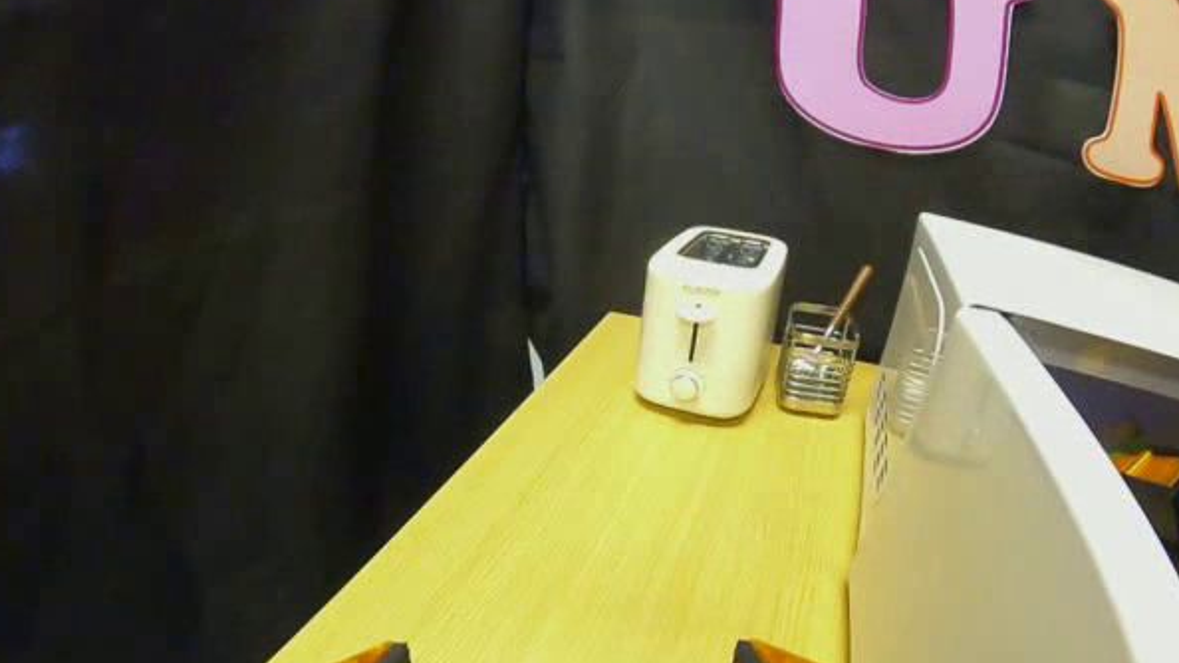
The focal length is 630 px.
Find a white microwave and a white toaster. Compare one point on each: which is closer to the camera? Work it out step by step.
White microwave: at (1106, 316), depth ≈ 30.8 cm
White toaster: at (709, 320), depth ≈ 59.2 cm
Depths: 30.8 < 59.2
Closer to the camera: white microwave
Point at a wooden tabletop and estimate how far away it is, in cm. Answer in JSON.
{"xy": [600, 584], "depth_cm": 42.7}
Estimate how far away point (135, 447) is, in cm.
40.9
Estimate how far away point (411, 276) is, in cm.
72.2
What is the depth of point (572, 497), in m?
0.51
